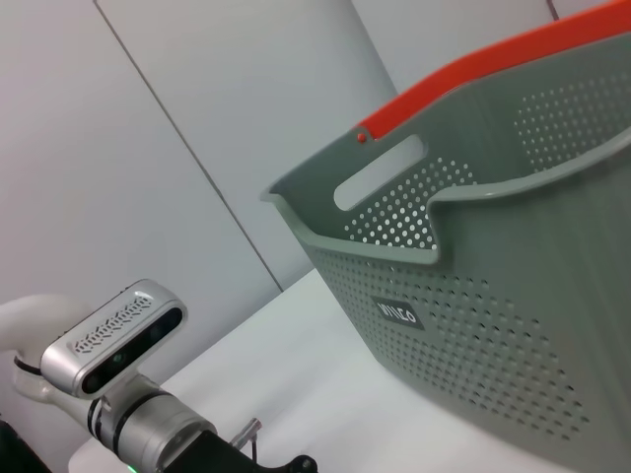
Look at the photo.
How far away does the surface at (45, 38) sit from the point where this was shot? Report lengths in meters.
0.766
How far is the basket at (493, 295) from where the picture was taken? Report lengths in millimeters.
289
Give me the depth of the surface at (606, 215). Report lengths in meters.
0.228
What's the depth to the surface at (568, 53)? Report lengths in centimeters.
47.8
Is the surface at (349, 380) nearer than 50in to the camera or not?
yes
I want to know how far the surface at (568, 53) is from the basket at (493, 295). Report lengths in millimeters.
281
